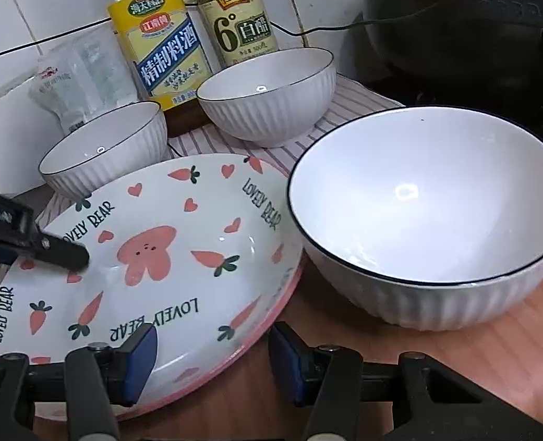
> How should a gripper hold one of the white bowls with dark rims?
Gently, by the rim, keeping it level
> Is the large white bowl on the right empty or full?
The large white bowl on the right is empty.
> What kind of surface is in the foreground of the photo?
A brown tabletop or counter
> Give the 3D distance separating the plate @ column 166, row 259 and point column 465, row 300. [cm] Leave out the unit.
17.5
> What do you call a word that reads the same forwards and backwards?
A palindrome
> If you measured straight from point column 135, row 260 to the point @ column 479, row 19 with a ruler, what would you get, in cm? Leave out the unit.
30.7
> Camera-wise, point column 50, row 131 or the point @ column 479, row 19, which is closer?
point @ column 479, row 19
